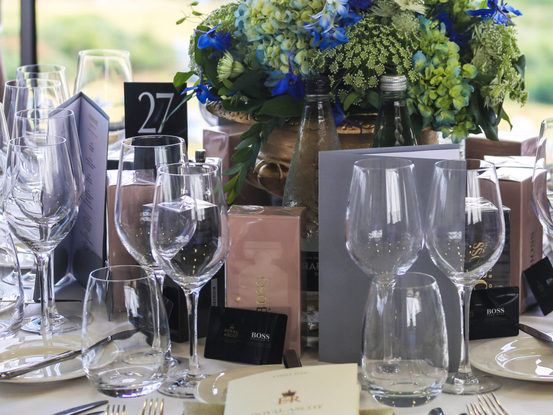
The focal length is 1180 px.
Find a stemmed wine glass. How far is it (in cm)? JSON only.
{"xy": [143, 198], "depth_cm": 107.9}
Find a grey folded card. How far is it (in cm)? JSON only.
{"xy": [345, 270], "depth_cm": 111.1}
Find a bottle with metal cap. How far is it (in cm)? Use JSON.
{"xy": [309, 191], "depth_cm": 122.3}
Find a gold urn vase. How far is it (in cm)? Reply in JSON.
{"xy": [288, 137], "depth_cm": 129.8}
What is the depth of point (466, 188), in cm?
104.1
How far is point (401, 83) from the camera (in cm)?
119.2
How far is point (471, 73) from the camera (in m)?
1.253
